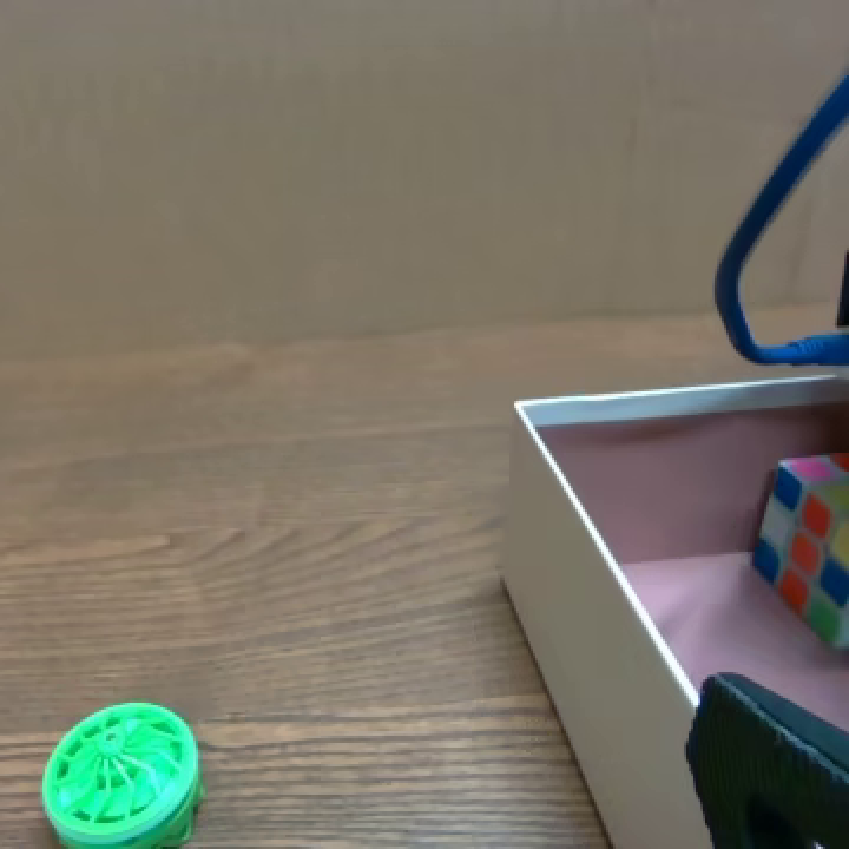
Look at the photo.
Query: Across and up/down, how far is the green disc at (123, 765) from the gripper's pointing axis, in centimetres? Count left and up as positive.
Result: +6.5, -13.7
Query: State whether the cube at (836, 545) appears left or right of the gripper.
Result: right
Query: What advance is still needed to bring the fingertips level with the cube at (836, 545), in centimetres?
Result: 17.4
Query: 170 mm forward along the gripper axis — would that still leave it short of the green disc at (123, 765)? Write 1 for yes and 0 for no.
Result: 0
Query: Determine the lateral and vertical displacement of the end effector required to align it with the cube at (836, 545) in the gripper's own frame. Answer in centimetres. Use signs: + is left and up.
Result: -19.9, -9.9
